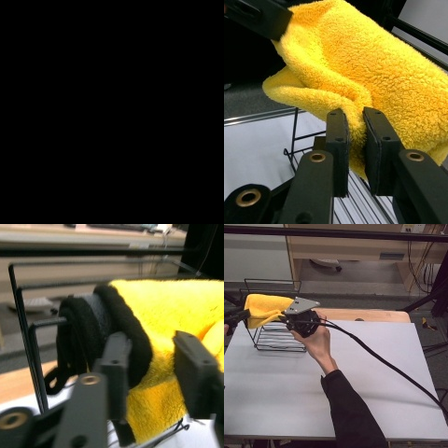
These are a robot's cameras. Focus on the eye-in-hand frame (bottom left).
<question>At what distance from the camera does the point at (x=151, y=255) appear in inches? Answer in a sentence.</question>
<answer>Seen from the camera, the point at (x=151, y=255) lies at a depth of 49.1 inches.</answer>
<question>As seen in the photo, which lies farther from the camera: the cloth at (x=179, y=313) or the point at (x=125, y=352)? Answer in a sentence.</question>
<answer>Of the cloth at (x=179, y=313) and the point at (x=125, y=352), the one farther from the camera is the cloth at (x=179, y=313).</answer>
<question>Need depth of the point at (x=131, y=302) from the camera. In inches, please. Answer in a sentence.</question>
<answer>The estimated depth of the point at (x=131, y=302) from the camera is 5.1 inches.</answer>
